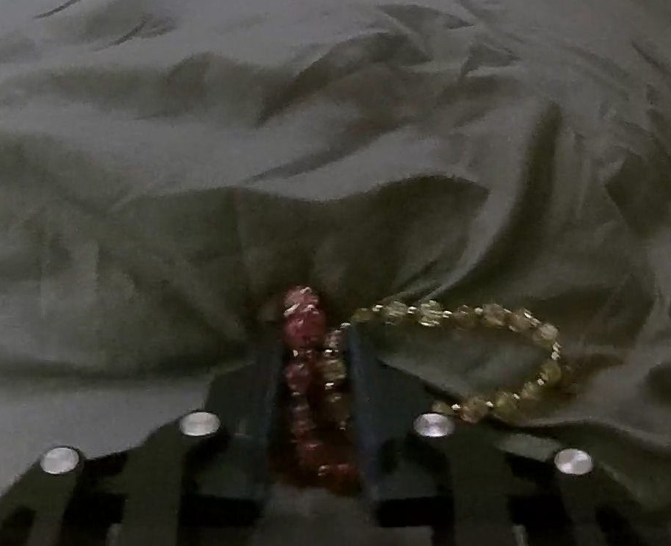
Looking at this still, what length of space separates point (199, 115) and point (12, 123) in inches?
2.49

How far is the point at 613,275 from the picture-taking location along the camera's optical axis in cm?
14.3

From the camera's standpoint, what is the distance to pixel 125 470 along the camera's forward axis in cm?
6.9

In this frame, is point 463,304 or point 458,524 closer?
point 458,524

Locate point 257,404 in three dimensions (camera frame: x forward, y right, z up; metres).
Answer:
(0.088, -0.015, -0.026)

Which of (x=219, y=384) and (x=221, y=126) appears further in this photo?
(x=221, y=126)

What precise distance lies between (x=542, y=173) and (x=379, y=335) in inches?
3.27

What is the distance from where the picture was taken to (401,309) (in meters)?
0.124

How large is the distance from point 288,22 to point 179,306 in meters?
0.124

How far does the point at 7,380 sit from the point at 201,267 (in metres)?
0.060

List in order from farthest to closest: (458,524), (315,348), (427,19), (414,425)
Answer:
(427,19)
(315,348)
(414,425)
(458,524)

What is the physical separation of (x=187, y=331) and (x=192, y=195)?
0.036 metres

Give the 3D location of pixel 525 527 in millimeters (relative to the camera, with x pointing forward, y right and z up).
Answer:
(66, 33, -45)

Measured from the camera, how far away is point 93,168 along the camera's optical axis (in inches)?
4.51

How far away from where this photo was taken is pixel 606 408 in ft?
0.394

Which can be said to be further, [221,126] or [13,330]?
[221,126]

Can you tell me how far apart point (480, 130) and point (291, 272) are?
0.276ft

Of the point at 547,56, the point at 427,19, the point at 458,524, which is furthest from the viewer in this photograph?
the point at 547,56

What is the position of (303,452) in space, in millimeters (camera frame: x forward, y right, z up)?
(101, -7, -42)

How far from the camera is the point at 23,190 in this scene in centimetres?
11.0

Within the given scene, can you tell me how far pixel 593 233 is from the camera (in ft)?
0.475

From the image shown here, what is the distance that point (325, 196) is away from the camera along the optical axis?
12.4 centimetres

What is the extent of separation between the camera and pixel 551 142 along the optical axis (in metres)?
0.150
